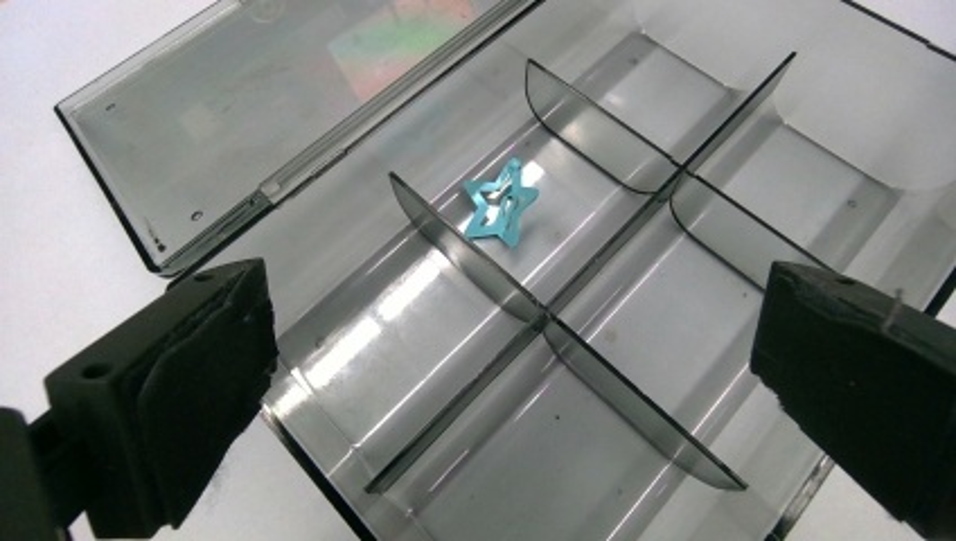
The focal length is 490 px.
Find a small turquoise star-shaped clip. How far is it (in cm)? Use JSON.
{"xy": [503, 197], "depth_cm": 16.0}
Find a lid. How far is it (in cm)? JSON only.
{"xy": [219, 118], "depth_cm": 18.0}
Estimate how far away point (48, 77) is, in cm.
19.0
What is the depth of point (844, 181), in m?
0.165
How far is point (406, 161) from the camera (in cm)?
17.0
